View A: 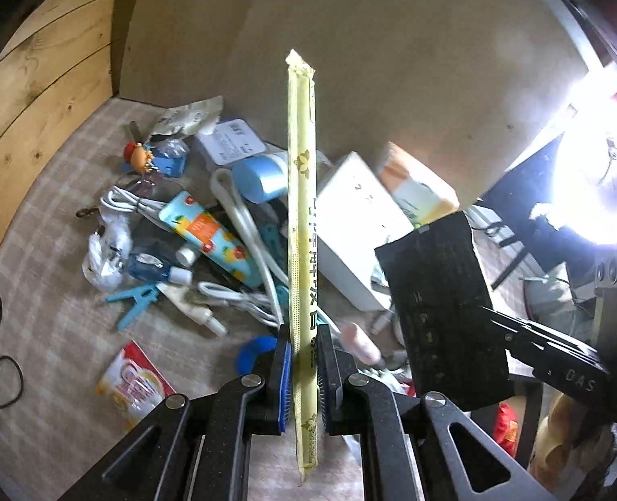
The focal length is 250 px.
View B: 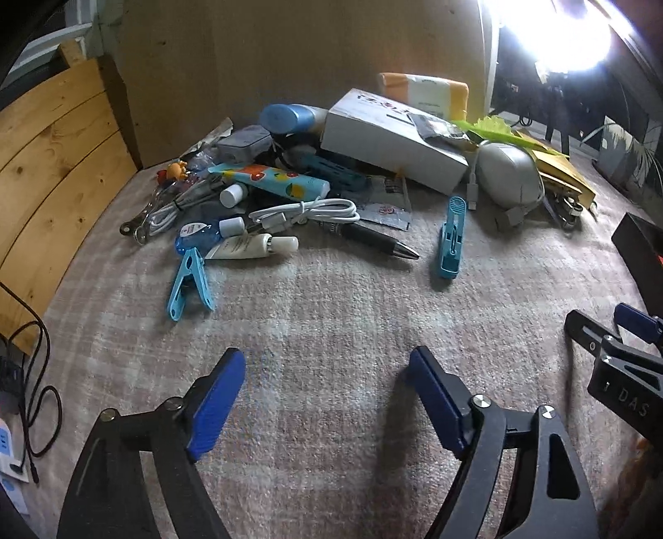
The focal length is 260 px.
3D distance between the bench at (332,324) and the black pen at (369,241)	60 millimeters.
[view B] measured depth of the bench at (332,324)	134 millimeters.
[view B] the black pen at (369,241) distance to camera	160 millimeters.
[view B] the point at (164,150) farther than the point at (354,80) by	54 millimeters.
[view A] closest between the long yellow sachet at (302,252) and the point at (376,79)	The long yellow sachet at (302,252).
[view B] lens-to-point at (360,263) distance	158 millimeters.
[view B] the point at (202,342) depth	132 millimeters.
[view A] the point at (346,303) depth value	245 millimeters.
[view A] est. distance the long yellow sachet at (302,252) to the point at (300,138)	47 millimeters.
